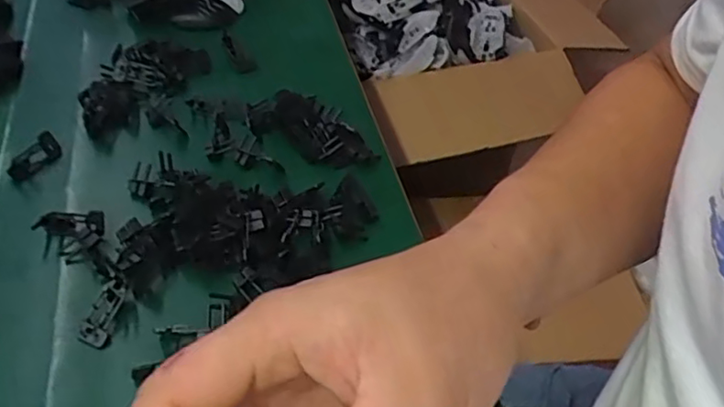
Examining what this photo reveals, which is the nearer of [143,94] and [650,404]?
[650,404]

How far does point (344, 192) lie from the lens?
47.3 centimetres

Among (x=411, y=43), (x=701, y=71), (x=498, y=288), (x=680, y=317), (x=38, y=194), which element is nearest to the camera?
(x=498, y=288)

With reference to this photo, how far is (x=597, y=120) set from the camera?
0.341 metres

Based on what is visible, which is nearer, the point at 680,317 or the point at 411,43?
the point at 680,317

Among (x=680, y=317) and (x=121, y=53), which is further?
(x=121, y=53)

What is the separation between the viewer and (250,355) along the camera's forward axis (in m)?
0.195

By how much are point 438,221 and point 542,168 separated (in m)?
0.916

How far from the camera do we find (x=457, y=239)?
24.6 cm

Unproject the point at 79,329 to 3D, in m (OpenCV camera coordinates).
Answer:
(-0.171, 0.076, 0.380)

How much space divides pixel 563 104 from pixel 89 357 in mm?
1012

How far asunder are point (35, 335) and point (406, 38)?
0.863m

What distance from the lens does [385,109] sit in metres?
1.057

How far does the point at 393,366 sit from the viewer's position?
19.4cm

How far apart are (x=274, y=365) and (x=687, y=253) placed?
0.174 metres

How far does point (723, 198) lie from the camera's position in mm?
242

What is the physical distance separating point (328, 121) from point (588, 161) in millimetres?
263

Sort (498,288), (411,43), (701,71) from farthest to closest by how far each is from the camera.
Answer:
(411,43) → (701,71) → (498,288)

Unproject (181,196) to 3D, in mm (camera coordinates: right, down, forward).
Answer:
(-130, -5, 451)

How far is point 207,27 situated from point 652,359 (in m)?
0.481

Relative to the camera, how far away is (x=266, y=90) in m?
0.570

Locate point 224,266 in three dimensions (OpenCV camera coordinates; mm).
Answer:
(-90, 41, 414)

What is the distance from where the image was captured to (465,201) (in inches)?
47.65
